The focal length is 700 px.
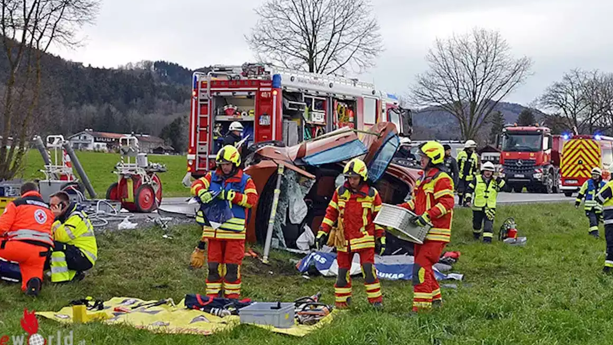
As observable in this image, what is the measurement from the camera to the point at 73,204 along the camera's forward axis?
8.13 metres

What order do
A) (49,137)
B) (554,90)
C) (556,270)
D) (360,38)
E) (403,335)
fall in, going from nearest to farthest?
(403,335) < (556,270) < (49,137) < (360,38) < (554,90)

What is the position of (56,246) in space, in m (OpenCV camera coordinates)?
(-2.73, 0.80, 7.63)

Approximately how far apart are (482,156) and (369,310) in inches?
937

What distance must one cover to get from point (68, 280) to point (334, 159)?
4711mm

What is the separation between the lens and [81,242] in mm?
7776

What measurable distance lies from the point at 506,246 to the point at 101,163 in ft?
110

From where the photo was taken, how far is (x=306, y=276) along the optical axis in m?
9.62

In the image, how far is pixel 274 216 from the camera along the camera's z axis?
10.4 metres

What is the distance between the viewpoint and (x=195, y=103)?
48.4ft

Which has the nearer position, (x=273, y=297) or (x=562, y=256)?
(x=273, y=297)

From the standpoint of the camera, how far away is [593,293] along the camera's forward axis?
320 inches

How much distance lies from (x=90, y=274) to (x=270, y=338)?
3.47 m

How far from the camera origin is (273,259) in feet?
34.0

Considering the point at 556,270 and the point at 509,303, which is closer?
the point at 509,303

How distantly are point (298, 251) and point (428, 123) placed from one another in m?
46.1

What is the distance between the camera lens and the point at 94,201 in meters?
12.5

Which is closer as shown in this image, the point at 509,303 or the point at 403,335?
the point at 403,335

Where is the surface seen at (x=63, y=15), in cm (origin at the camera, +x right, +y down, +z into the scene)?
(-743, -481, 2144)

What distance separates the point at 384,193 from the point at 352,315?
19.4ft

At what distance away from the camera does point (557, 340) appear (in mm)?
5746

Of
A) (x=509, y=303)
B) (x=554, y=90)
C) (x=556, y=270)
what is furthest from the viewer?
(x=554, y=90)

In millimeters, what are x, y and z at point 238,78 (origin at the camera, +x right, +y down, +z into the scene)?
(-1386, -1921, 14381)
